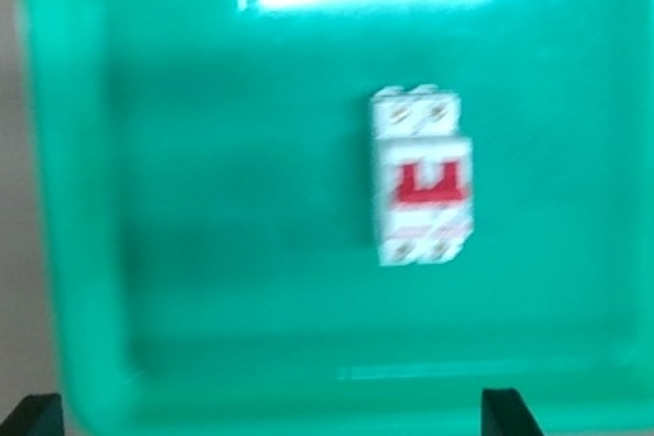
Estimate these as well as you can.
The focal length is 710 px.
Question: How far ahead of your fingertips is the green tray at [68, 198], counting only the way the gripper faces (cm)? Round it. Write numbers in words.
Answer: nineteen centimetres

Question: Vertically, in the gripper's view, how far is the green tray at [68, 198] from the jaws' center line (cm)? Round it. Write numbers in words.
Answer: up one centimetre

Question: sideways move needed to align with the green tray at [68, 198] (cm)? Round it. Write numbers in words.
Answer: left eleven centimetres

